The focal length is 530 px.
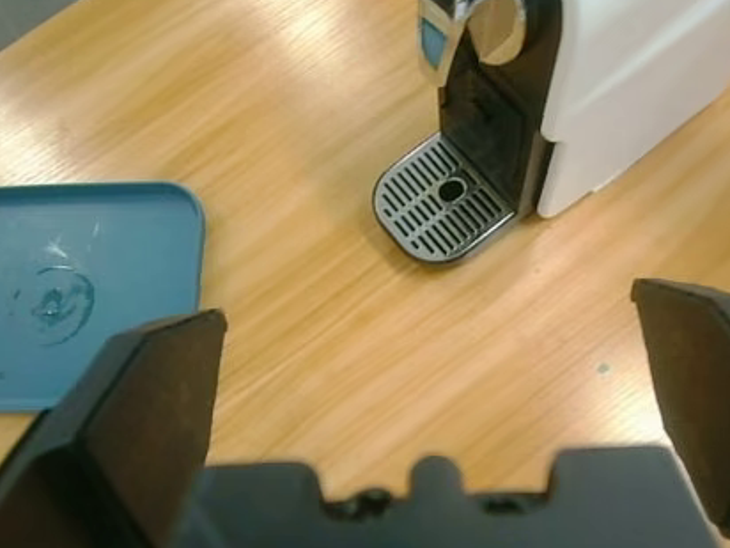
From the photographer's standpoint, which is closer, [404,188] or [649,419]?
[649,419]

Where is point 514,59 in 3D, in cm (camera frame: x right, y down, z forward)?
(7.0, -9.9, 25.3)

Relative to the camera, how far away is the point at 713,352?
3.24 inches

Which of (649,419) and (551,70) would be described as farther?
(649,419)

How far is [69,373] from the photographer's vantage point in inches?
15.31

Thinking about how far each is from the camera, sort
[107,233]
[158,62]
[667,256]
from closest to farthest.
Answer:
[667,256] → [107,233] → [158,62]

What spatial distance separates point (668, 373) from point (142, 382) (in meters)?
0.097

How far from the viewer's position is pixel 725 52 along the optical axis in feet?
1.040

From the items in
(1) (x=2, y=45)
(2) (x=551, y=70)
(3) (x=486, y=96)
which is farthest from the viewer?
(1) (x=2, y=45)

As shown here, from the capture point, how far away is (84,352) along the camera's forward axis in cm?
39.4

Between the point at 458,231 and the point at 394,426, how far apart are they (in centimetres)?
13.8

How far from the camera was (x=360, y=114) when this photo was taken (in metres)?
0.434

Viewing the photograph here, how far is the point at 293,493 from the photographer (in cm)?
5.4

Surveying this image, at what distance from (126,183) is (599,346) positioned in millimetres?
362

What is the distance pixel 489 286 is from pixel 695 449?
0.923ft

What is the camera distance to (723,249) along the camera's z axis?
34.5 cm

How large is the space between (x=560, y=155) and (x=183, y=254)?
27.2 centimetres

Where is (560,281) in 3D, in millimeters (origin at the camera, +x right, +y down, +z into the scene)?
(136, 4, 357)

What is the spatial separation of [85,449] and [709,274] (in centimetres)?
38.4

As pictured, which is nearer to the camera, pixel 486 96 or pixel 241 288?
pixel 486 96

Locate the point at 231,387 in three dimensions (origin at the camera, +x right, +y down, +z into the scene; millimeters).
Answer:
(-92, 79, 370)

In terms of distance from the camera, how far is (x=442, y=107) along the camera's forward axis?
356 millimetres

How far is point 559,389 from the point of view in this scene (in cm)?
33.0
